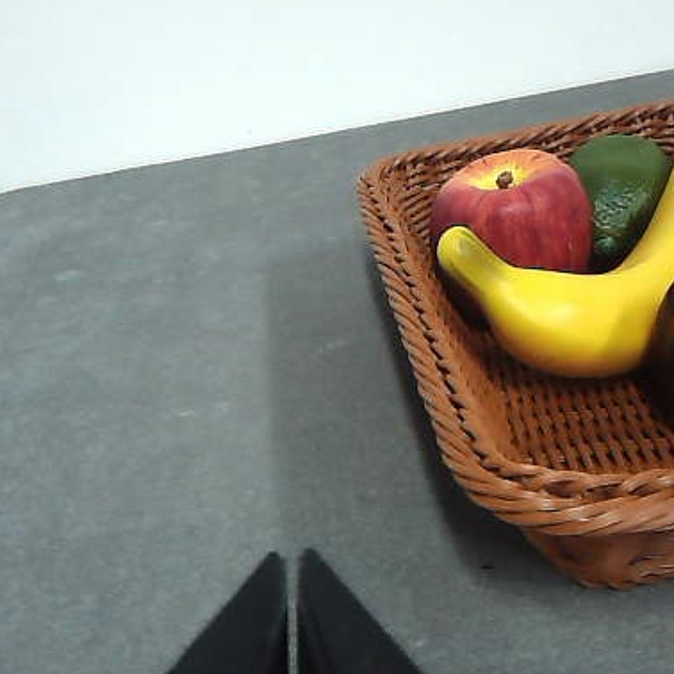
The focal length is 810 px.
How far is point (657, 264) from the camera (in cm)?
31.1
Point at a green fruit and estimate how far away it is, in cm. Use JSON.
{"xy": [623, 170], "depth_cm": 37.1}
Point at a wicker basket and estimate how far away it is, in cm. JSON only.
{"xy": [523, 423], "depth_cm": 31.1}
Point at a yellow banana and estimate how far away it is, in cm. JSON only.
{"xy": [571, 325], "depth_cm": 29.5}
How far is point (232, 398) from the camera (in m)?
0.378
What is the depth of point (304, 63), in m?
0.674
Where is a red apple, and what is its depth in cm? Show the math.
Location: (523, 200)
Edges: (441, 190), (590, 220)
Span in the image = sqrt((590 - 441)^2 + (220 - 190)^2) = 152 px
Real span ≈ 6.3 cm
Depth = focal length * real span / span in the image = 810 * 6.3 / 152 = 33.6 cm
